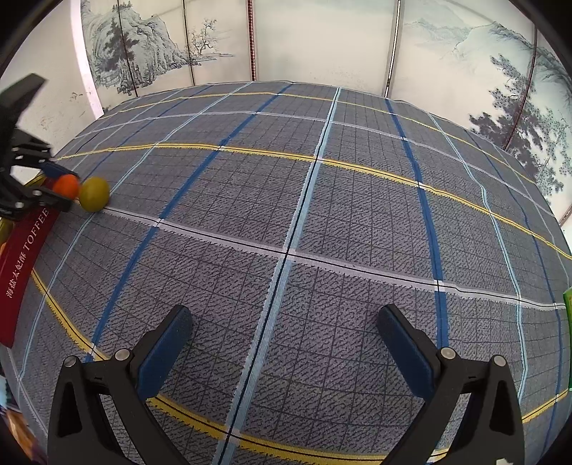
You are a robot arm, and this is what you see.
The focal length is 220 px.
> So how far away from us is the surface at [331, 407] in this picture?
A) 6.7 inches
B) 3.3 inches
B)
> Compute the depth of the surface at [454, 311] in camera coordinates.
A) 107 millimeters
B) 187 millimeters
A)
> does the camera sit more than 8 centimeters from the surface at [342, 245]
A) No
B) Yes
B)
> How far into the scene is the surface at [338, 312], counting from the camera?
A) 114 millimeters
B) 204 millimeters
A)
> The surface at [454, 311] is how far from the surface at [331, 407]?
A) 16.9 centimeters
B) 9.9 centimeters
B)
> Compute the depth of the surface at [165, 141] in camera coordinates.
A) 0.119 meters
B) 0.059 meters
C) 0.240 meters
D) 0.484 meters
C)
